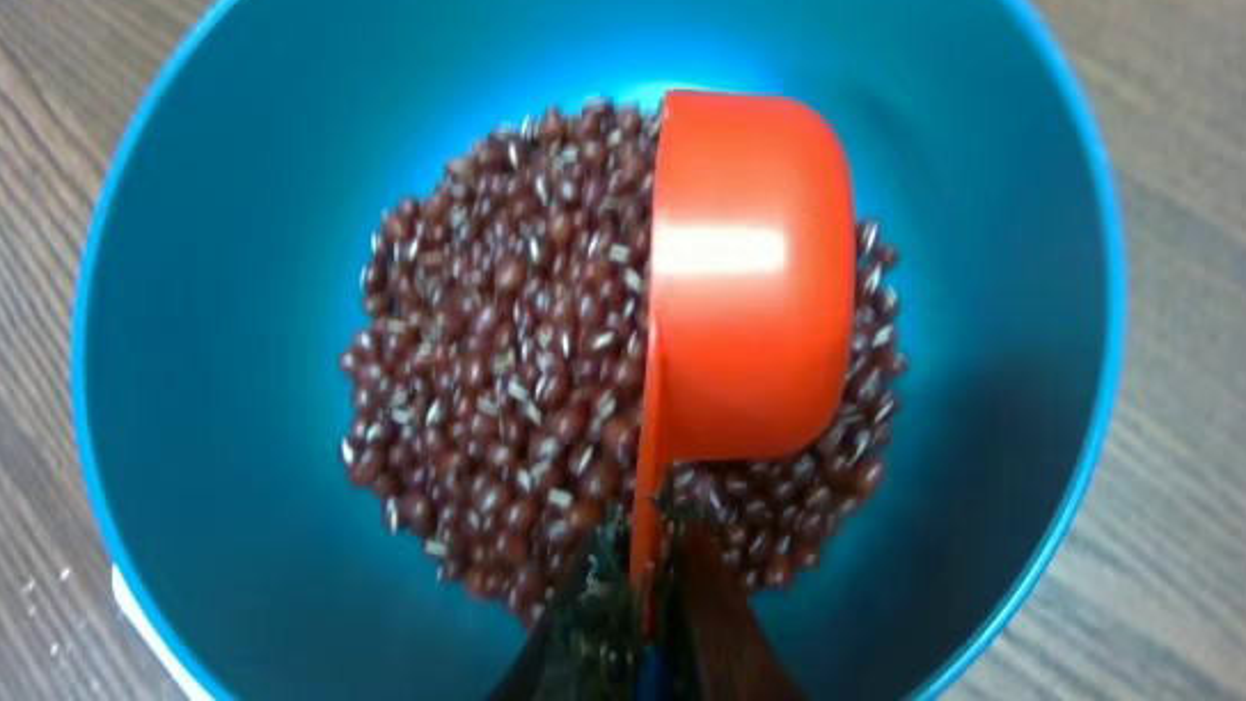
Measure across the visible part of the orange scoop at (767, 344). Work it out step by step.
True size ~ 2.9 cm
Edge pixels: (649, 337), (847, 349)
Size in pixels = sqrt((847 - 649)**2 + (349 - 337)**2) = 198 px
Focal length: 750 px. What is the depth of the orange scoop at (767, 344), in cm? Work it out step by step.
Depth = focal length * true size / size in pixels = 750 * 2.9 / 198 = 11.0 cm
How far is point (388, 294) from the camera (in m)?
0.18
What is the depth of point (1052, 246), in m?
0.12
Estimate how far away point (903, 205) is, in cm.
16.4
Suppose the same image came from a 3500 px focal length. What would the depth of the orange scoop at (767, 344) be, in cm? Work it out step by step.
Depth = focal length * true size / size in pixels = 3500 * 2.9 / 198 = 51.3 cm
